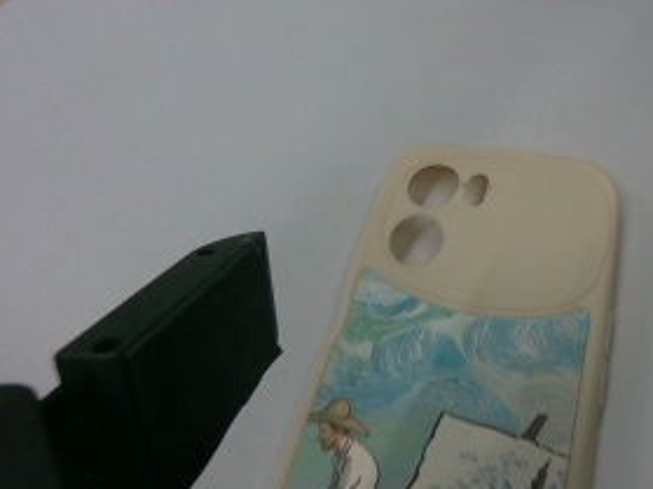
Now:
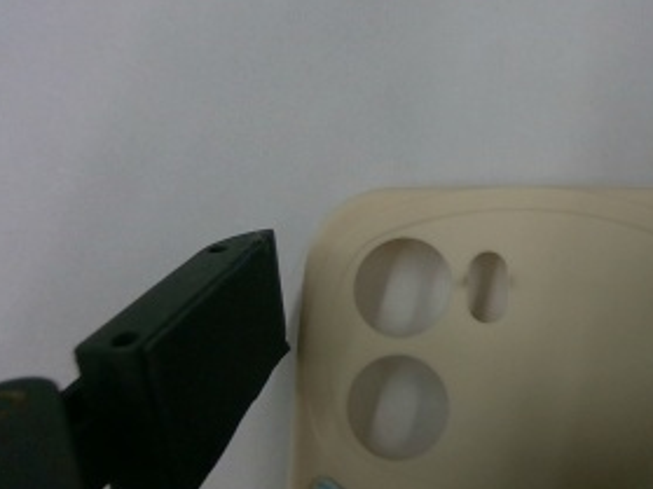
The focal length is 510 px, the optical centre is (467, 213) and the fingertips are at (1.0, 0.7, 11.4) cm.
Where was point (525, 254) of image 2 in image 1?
[502, 177]
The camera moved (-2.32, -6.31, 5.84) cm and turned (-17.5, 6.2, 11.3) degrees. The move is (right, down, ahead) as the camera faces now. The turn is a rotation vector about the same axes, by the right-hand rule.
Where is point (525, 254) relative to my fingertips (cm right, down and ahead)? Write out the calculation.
Match in image 1: (502, 177)
Lens distortion: small
Without the rotation = (502, 177) rotated by (17.5, -6.2, -11.3) degrees = (423, 12)
Parallax in y = 12 - 254 = -242 px
Pixels from centre = 12 - 213 = -201 px
Depth = (focal length * move down - pixels from centre * move ahead) / parallax = (510 * (-6.31) - (-201) * 5.84) / (-242) = (-3218.1 - (-1173.84)) / (-242) = -2044.26 / (-242) = 8.4 cm
Right of the camera = (x - centre x) * depth / focal length = (525 - 467) * 8.4 / 510 = 1.0 cm
Down from the camera = (y - centre y) * depth / focal length = (254 - 213) * 8.4 / 510 = 0.7 cm
Offset = (right, down, depth) - fingertips = (1.0, 0.7, 8.4) - (1.0, 0.7, 11.4) = (0.0, 0.0, -3.0) cm
Between the fingers? maybe
